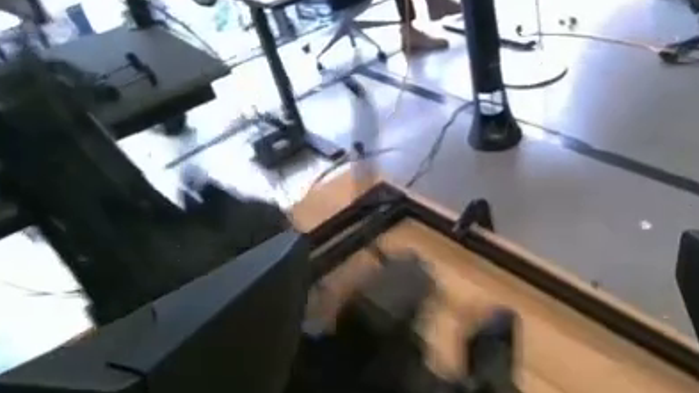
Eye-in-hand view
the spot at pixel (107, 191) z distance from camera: 1.3 feet
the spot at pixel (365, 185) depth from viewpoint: 3.1 feet
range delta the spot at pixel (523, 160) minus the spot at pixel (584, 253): 1.7 feet
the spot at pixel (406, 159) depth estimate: 8.7 feet
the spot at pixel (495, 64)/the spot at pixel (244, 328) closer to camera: the spot at pixel (244, 328)
